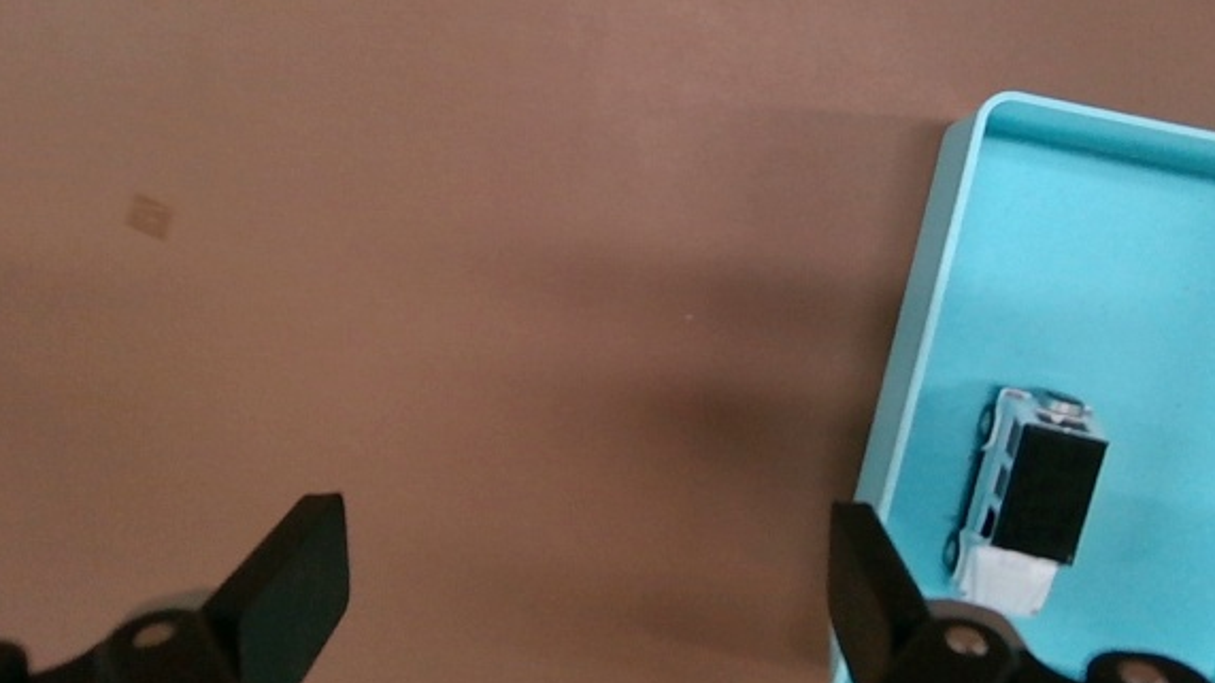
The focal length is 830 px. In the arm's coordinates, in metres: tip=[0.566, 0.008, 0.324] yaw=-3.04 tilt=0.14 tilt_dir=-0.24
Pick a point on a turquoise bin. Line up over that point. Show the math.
Turquoise bin: pixel (913, 347)
Going straight down, the gripper lands at: (698, 286)
Offset right in the picture ≈ 0.109 m
Offset up in the picture ≈ -0.019 m
Picture right, in the arm's axes = (cos(yaw), sin(yaw)) = (cos(-3.04), sin(-3.04)) = (-0.995, -0.101)
Picture up, in the arm's axes = (-sin(yaw), cos(yaw)) = (0.101, -0.995)
Move = offset right · picture right + offset up · picture up = 0.109 · (-0.995, -0.101) + (-0.019) · (0.101, -0.995) = (-0.110, 0.008) m
Target = tip + move = (0.566, 0.008) + (-0.110, 0.008) = (0.456, 0.016) m
Distance to move = √((-0.110)² + 0.008²) = 0.110 m
Lined up before moving (within 0.02 m)? 0.110 ≥ 0.02, so no
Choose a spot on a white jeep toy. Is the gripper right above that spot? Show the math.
White jeep toy: pixel (1033, 494)
Going straight down, the gripper lands at: (698, 286)
Offset right in the picture ≈ 0.176 m
Offset up in the picture ≈ -0.103 m
Picture right, in the arm's axes = (cos(yaw), sin(yaw)) = (cos(-3.04), sin(-3.04)) = (-0.995, -0.101)
Picture up, in the arm's axes = (-sin(yaw), cos(yaw)) = (0.101, -0.995)
Move = offset right · picture right + offset up · picture up = 0.176 · (-0.995, -0.101) + (-0.103) · (0.101, -0.995) = (-0.186, 0.085) m
Target = tip + move = (0.566, 0.008) + (-0.186, 0.085) = (0.380, 0.093) m
Distance to move = √((-0.186)² + 0.085²) = 0.205 m
Lined up (within 0.02 m)? 0.205 ≥ 0.02, so no
